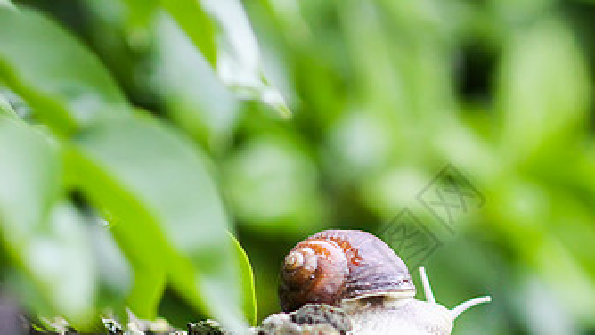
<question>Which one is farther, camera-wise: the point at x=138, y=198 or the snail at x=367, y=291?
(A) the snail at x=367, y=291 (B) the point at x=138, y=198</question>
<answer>(A)</answer>
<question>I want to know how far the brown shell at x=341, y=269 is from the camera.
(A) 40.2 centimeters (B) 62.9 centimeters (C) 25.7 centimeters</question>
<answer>(A)</answer>
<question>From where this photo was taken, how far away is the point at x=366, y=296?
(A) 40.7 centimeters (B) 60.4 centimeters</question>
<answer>(A)</answer>
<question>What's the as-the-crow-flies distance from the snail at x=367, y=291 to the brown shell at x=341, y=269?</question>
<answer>1.0 centimeters.</answer>
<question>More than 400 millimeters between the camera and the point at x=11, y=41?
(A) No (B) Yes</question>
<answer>(A)</answer>
